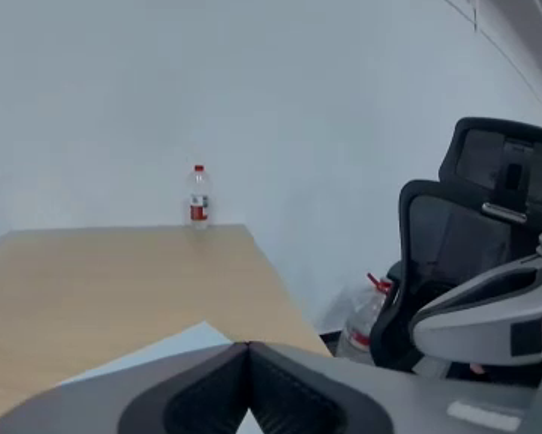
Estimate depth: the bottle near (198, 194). approximately 0.777 meters
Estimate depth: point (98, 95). approximately 0.625 meters
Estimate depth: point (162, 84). approximately 0.691 meters
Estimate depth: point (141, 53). approximately 0.635 meters
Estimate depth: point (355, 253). approximately 1.123 meters
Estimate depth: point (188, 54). approximately 0.688 meters
